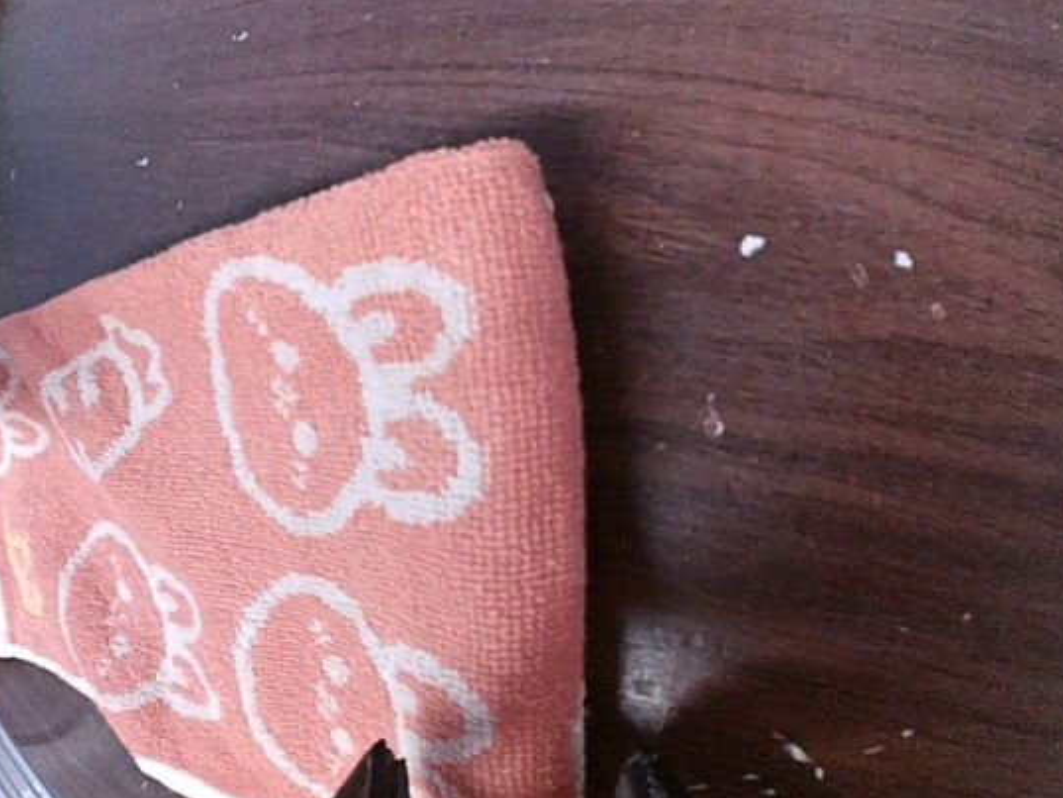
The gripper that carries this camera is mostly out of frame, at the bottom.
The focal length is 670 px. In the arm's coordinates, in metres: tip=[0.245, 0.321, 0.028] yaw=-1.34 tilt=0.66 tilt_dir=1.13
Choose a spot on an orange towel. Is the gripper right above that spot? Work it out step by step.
Orange towel: pixel (262, 476)
Spot straight below the gripper: (509, 777)
Offset right in the picture ~ -0.053 m
Offset up in the picture ~ 0.043 m
Picture right, in the arm's axes = (cos(yaw), sin(yaw)) = (cos(-1.34), sin(-1.34)) = (0.229, -0.973)
Picture up, in the arm's axes = (-sin(yaw), cos(yaw)) = (0.973, 0.229)
Move = offset right * picture right + offset up * picture up = -0.053 * (0.229, -0.973) + 0.043 * (0.973, 0.229) = (0.030, 0.061) m
Goal = tip + move = (0.245, 0.321) + (0.030, 0.061) = (0.275, 0.382) m
Distance to move = sqrt(0.030**2 + 0.061**2) = 0.068 m
Lined up (within 0.02 m)? 0.068 >= 0.02, so no
